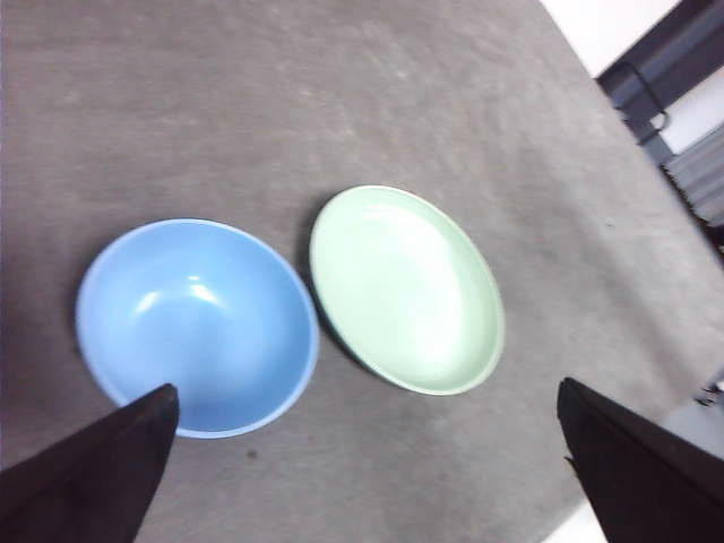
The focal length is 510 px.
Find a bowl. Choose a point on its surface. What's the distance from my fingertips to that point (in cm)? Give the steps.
Where the fingertips would meet: at (374, 395), depth ≈ 12.3 cm
Bowl: at (189, 304), depth ≈ 35.2 cm
Forward = object depth − fingertip depth = 35.2 − 12.3 = 22.9 cm
Right of the fingertips ≈ -12.5 cm
Down from the fingertips ≈ -0.7 cm
Total distance = √(forward² + right² + down²) = √(22.9² + (-12.5)² + (-0.7)²) = 26.1 cm
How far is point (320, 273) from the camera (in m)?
0.412
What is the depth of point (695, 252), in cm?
88.1
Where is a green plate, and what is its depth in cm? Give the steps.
Location: (408, 293)
Opposite edges: (341, 193), (471, 387)
Size in the image = √((471 − 341)² + (387 − 193)²) = 234 px
True size ≈ 20.0 cm
Distance = focal length × true size ÷ size in the image = 510 × 20.0 ÷ 234 = 43.6 cm
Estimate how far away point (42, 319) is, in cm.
30.9
